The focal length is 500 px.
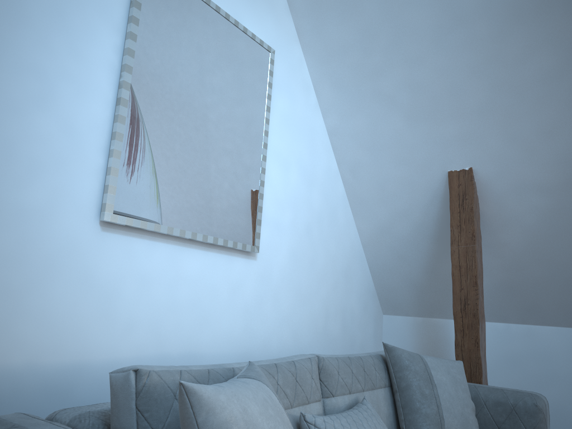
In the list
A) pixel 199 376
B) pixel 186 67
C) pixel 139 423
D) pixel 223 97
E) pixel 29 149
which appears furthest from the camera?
pixel 223 97

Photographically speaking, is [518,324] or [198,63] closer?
[198,63]

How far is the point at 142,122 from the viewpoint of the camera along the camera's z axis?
6.77ft

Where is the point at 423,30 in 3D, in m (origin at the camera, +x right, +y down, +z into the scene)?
(0.77, -1.03, 2.78)

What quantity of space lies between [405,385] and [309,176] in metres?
1.41

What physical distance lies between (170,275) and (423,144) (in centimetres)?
180

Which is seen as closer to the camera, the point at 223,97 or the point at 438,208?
the point at 223,97

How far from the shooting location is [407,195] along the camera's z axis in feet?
11.0

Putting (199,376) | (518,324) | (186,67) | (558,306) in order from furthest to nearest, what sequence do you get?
(518,324)
(558,306)
(186,67)
(199,376)

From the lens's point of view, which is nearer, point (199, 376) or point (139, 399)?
point (139, 399)

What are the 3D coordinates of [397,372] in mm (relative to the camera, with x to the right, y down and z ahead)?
(542, 770, 2409)

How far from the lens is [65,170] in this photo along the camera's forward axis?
180 centimetres

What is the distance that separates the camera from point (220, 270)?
246 cm

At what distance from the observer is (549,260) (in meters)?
3.09

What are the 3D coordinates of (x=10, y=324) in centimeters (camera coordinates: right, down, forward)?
(-90, 36, 162)

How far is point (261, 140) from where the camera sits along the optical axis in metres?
2.73

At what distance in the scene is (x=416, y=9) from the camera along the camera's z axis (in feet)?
8.98

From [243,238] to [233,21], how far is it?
3.70 ft

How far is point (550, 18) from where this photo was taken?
246 cm

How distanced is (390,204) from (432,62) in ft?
3.32

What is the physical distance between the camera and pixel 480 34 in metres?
2.65

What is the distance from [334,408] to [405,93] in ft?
6.19

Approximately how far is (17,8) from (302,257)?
1973 millimetres
